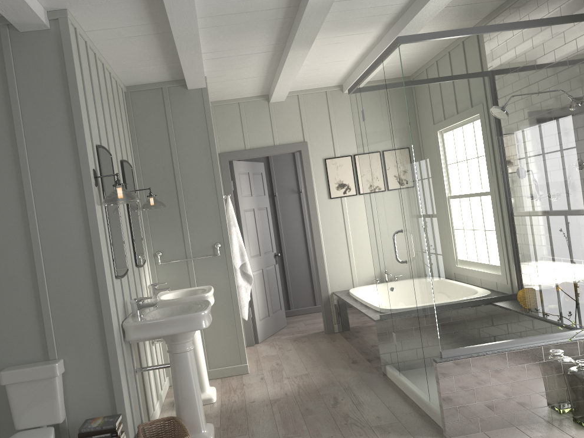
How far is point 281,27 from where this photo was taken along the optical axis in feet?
12.6

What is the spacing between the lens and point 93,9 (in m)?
3.02

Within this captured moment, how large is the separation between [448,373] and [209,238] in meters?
2.49

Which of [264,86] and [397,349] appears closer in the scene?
[397,349]

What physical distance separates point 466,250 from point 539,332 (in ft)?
2.18

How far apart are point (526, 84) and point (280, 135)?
3109mm

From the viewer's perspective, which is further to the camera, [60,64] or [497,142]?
[497,142]

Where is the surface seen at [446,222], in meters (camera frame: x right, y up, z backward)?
(0.91, -0.02, -3.15)

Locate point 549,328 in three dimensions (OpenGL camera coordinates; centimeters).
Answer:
(154, -66, -323)

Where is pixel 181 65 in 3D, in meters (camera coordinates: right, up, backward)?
(-0.86, 1.20, -4.03)

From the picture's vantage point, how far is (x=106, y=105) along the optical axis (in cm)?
376

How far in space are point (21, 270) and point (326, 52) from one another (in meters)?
3.11

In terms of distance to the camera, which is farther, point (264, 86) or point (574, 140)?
point (264, 86)

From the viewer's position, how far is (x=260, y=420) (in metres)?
3.69

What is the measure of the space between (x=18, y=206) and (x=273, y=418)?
2.22m

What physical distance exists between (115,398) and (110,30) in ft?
7.60

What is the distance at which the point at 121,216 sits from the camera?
12.0 feet

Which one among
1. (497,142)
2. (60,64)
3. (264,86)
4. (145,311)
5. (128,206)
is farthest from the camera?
(264,86)

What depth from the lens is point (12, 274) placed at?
2.92m

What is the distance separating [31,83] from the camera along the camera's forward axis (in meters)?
2.94

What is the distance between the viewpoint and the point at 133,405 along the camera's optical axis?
3.18 m

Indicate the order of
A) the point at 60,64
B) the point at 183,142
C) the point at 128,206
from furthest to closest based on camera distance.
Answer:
1. the point at 183,142
2. the point at 128,206
3. the point at 60,64

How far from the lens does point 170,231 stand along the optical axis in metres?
4.76
